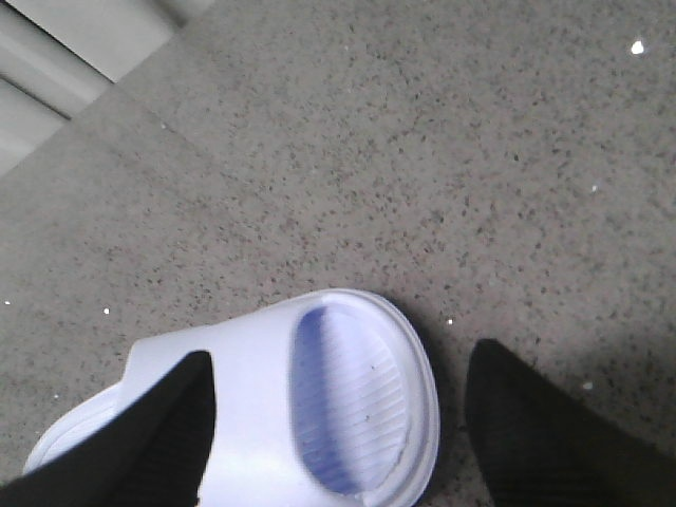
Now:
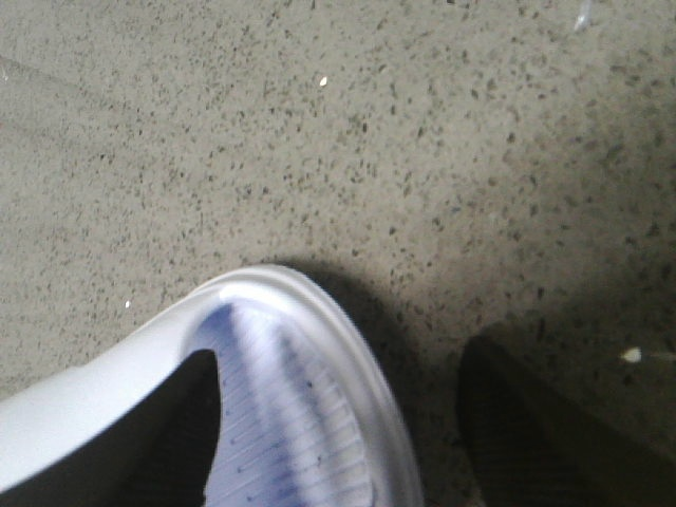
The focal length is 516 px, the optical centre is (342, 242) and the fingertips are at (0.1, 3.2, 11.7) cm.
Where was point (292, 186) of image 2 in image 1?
[380, 246]
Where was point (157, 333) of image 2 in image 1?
[275, 313]
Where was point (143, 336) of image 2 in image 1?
[264, 313]
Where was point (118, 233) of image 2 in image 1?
[233, 253]
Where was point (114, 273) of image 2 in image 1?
[222, 280]
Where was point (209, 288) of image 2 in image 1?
[315, 294]
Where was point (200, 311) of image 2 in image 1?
[307, 306]
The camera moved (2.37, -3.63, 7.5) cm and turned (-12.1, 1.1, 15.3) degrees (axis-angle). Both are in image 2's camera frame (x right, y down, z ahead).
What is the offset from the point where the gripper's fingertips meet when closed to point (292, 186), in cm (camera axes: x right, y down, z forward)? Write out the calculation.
Same point in image 1: (380, 246)
Lens distortion: small
Without the rotation = (380, 246) rotated by (12.1, -1.1, -15.3) degrees = (356, 128)
Disparity in x = 356 − 292 = 64 px
Pixels from centre = 356 − 342 = 14 px
Depth = (focal length × move right − pixels from centre × move ahead) ÷ disparity = (516 × 2.37 − 14 × 7.5) ÷ 64 = (1222.92 − 105) ÷ 64 = 1117.92 ÷ 64 = 17.5 cm
Right of the camera = (x − centre x) × depth ÷ focal length = (292 − 342) × 17.5 ÷ 516 = -1.7 cm
Down from the camera = (y − centre y) × depth ÷ focal length = (186 − 242) × 17.5 ÷ 516 = -1.9 cm
Offset = (right, down, depth) − fingertips = (-1.7, -1.9, 17.5) − (0.1, 3.2, 11.7) = (-1.8, -5.1, 5.8) cm
Between the fingers? no
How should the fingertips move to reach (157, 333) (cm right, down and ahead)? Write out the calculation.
Same point in image 1: (275, 313)
Lens distortion: small
Without the rotation = (275, 313) rotated by (12.1, -1.1, -15.3) degrees = (272, 221)
Disparity in x = 272 − 157 = 115 px
Pixels from centre = 272 − 342 = -70 px
Depth = (focal length × move right − pixels from centre × move ahead) ÷ disparity = (516 × 2.37 − (-70) × 7.5) ÷ 115 = (1222.92 − (-525)) ÷ 115 = 1747.92 ÷ 115 = 15.2 cm
Right of the camera = (x − centre x) × depth ÷ focal length = (157 − 342) × 15.2 ÷ 516 = -5.4 cm
Down from the camera = (y − centre y) × depth ÷ focal length = (333 − 242) × 15.2 ÷ 516 = 2.7 cm
Offset = (right, down, depth) − fingertips = (-5.4, 2.7, 15.2) − (0.1, 3.2, 11.7) = (-5.5, -0.5, 3.5) cm
Between the fingers? no
